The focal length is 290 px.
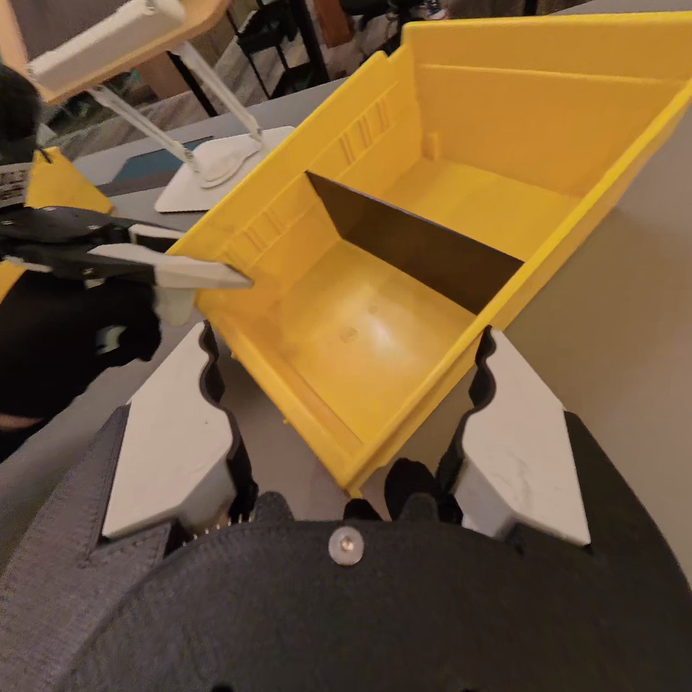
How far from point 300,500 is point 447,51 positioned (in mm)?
359

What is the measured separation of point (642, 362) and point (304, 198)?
0.272m

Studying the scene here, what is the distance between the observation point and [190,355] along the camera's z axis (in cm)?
10.2

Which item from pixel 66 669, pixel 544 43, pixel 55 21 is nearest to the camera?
pixel 66 669

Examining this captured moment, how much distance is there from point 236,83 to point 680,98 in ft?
10.993

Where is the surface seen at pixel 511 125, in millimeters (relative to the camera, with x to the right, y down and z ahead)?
(131, -174, 229)

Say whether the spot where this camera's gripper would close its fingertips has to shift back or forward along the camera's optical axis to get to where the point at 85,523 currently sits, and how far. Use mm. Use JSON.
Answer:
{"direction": "back", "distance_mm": 97}

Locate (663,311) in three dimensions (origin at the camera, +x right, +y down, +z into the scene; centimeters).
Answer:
(20.1, -2.2, 18.4)

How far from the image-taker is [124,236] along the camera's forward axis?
23.4 cm

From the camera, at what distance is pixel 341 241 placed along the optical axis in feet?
0.987

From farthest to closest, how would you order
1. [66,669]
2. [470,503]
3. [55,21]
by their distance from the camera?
[55,21] > [470,503] > [66,669]

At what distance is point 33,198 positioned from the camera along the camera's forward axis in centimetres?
46.5

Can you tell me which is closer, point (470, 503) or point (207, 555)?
point (207, 555)

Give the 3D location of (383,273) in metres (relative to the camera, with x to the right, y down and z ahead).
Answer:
(0.034, -0.067, 0.266)

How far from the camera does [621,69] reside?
16.8cm

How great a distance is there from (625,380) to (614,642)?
7.38 inches

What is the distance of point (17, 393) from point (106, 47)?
1.114 ft

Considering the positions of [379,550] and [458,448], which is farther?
[458,448]

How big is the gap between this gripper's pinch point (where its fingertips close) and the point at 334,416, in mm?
94

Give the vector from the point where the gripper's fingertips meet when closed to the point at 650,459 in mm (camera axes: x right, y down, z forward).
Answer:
(165, 77, 5)

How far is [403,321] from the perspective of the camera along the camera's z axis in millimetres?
240

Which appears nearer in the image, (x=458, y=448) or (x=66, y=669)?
(x=66, y=669)

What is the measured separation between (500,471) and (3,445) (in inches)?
13.11

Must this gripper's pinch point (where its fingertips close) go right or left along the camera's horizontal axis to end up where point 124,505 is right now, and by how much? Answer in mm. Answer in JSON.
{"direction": "left", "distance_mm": 45}

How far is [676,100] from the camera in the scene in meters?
0.133

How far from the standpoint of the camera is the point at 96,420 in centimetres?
31.9

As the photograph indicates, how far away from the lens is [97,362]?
0.223 meters
